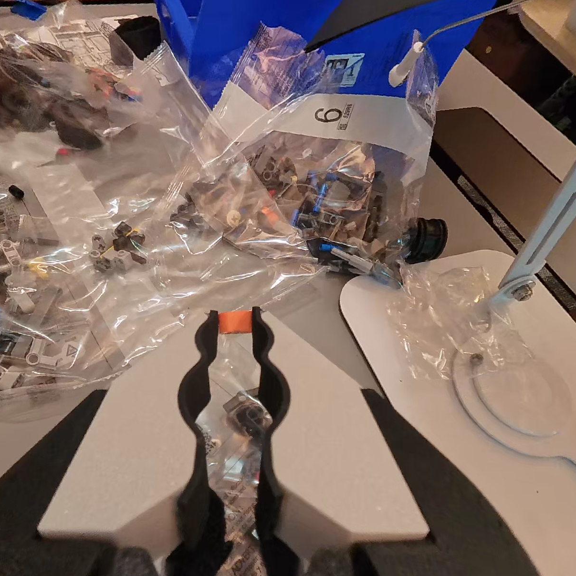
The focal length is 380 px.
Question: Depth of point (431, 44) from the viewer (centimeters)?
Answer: 44.7 centimeters

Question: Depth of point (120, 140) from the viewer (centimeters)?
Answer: 32.4 centimeters

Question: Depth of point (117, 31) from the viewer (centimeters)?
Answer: 41.6 centimeters

